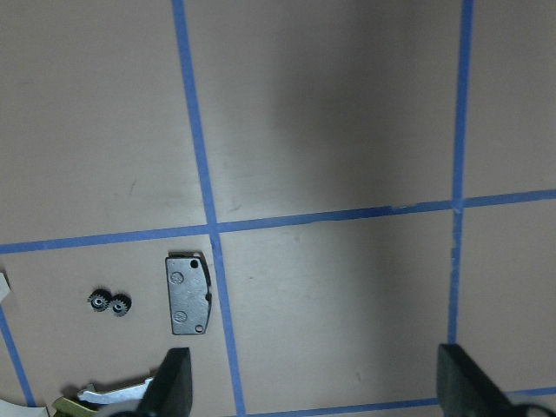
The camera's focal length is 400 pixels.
What is the depth value of point (374, 221)? Reply in plain English.
The photo places point (374, 221) at a depth of 15.7 in.

Point (263, 397) is how far from the camera? Reply in plain English.
From the lens, point (263, 397) is about 18.3 in away.

Is it point (56, 394) or point (407, 105) that's farther from the camera? Reply in plain English.
In terms of distance to the camera, between point (56, 394) and point (407, 105) the larger belongs to point (56, 394).

Could you estimate how far point (5, 286) is from the camera? Reply in plain English.
From the viewpoint of this photo, point (5, 286) is 16.4 in away.

dist point (56, 394) to point (280, 262)? Reply in plain English.
From point (56, 394) to point (280, 262) it is 12.1 in.

So how far away from us is point (77, 120) in this picture? Reply in plain English.
Point (77, 120) sits 14.5 in from the camera.

camera to point (280, 262) distance pls
Reply in plain English.
In this image, the depth of point (280, 262) is roughly 16.2 in.

